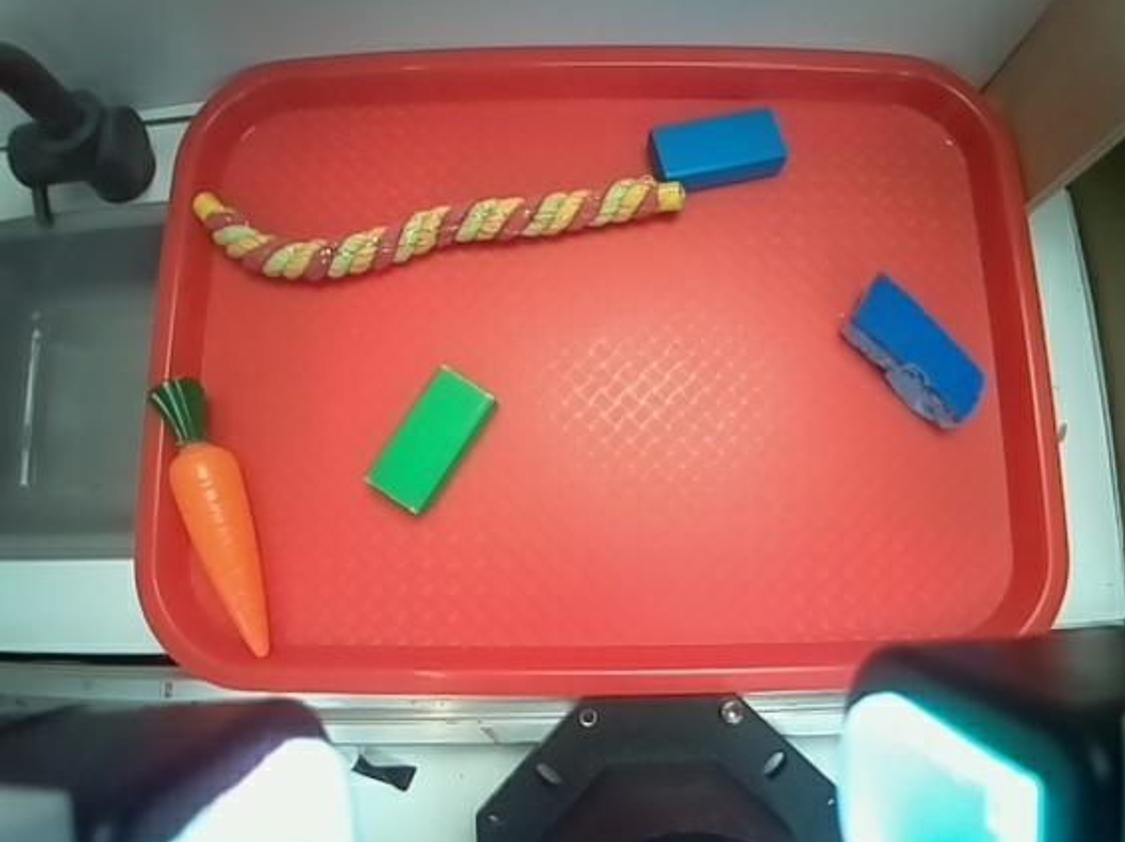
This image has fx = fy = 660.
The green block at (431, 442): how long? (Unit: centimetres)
6.2
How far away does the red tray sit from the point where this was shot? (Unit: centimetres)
28.1
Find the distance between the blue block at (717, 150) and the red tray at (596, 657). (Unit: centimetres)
24.1
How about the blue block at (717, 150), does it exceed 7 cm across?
No
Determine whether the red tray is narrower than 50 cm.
Yes
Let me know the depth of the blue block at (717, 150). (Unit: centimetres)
30.7
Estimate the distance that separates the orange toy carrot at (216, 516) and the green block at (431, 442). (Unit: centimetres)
9.6
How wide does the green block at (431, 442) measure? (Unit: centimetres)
3.0
